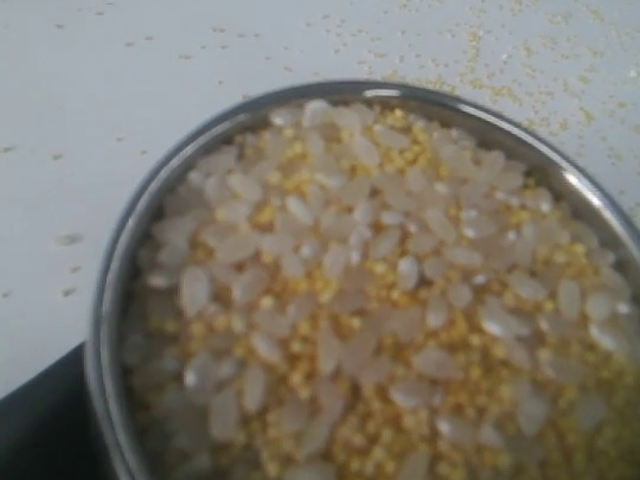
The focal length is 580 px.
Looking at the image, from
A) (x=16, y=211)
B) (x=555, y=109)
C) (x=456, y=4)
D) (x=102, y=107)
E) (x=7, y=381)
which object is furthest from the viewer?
(x=456, y=4)

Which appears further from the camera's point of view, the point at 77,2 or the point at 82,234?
the point at 77,2

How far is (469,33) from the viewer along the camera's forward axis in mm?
213

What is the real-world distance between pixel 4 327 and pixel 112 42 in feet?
0.313

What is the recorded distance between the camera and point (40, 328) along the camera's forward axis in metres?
0.136

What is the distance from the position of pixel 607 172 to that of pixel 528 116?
3.1 cm

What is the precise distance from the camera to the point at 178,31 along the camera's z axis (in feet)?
0.621

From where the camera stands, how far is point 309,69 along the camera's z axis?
19.0cm

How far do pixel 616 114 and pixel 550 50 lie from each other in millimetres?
35

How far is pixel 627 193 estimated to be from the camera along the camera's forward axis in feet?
0.608

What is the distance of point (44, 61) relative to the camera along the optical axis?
0.174m

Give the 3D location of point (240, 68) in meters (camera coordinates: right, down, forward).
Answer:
(-0.026, -0.055, 0.185)

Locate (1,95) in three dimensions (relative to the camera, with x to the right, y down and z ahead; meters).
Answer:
(-0.090, -0.041, 0.166)

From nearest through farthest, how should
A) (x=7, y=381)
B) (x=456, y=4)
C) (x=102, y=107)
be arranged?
(x=7, y=381)
(x=102, y=107)
(x=456, y=4)

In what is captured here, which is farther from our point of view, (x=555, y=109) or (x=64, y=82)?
(x=555, y=109)

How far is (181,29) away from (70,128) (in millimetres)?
52

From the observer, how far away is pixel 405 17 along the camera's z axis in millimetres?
212

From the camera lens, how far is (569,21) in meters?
0.228

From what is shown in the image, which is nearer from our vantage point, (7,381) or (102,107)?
(7,381)

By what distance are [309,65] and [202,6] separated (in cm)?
4.3

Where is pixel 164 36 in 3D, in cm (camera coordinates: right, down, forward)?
(-5.1, -6.6, 18.7)

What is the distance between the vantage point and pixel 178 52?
18.5cm

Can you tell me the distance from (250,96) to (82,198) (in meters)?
0.059
